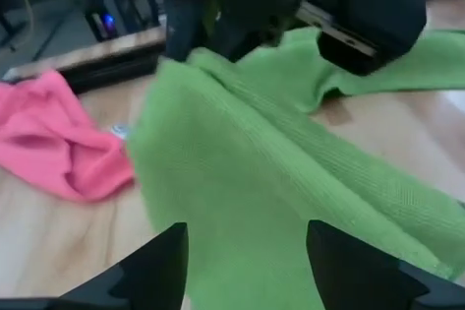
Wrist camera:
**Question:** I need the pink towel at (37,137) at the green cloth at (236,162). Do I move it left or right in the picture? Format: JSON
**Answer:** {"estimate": "right"}

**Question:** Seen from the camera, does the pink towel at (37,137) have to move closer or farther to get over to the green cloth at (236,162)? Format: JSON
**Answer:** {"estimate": "closer"}

